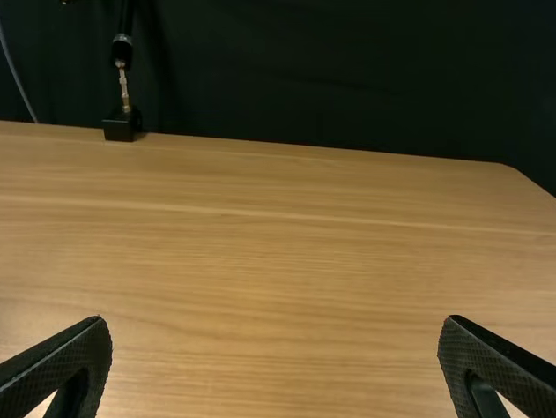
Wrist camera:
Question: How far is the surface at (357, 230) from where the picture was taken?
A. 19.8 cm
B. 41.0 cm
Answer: B

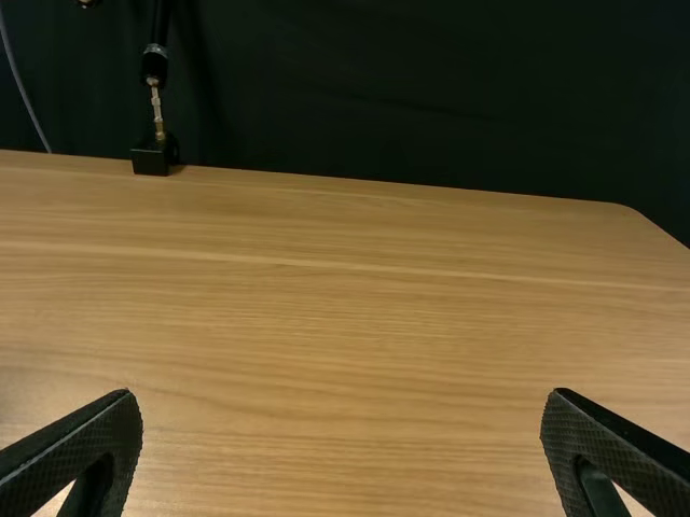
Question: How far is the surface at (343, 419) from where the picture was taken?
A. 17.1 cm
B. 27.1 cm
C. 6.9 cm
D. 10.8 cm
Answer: B

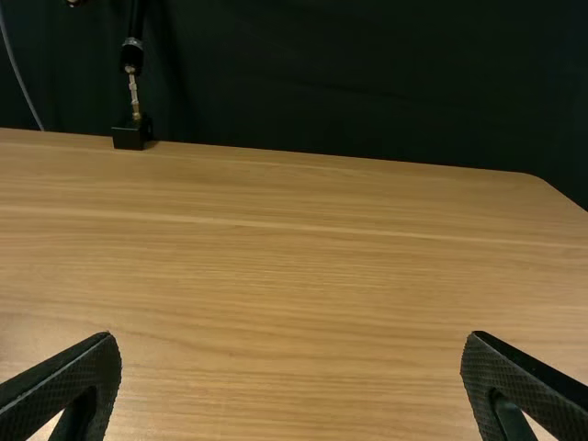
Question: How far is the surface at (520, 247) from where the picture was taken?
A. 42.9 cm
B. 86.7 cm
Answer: A

